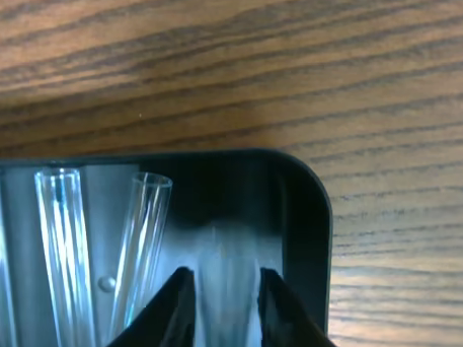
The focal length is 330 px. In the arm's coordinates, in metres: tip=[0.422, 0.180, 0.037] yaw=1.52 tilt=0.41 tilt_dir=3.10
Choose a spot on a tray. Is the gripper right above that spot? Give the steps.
Tray: pixel (302, 232)
Going straight down, the gripper lands at: (236, 232)
Error right in the picture ≈ 0.028 m
Error up in the picture ≈ 0.000 m
Picture right, in the arm's axes = (cos(yaw), sin(yaw)) = (cos(1.52), sin(1.52)) = (0.051, 0.999)
Picture up, in the arm's axes = (-sin(yaw), cos(yaw)) = (-0.999, 0.051)
Move = error right * picture right + error up * picture up = 0.028 * (0.051, 0.999) + 0.000 * (-0.999, 0.051) = (0.001, 0.028) m
Target = tip + move = (0.422, 0.180) + (0.001, 0.028) = (0.423, 0.208) m
Distance to move = sqrt(0.001^2 + 0.028^2) = 0.028 m
Lined up (within 0.02 m)? 0.028 >= 0.02, so no
